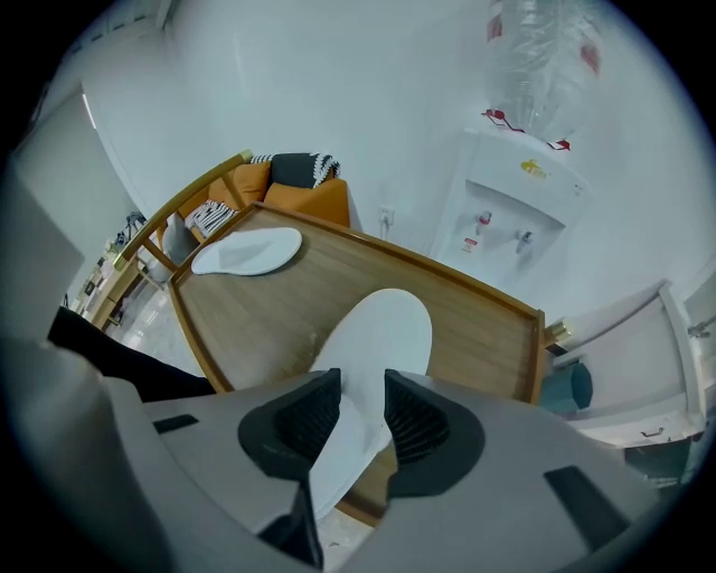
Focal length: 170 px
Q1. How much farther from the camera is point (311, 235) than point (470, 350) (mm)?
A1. 126 mm

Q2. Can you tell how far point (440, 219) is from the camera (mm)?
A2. 666 mm

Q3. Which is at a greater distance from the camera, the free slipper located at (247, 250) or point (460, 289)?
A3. the free slipper located at (247, 250)

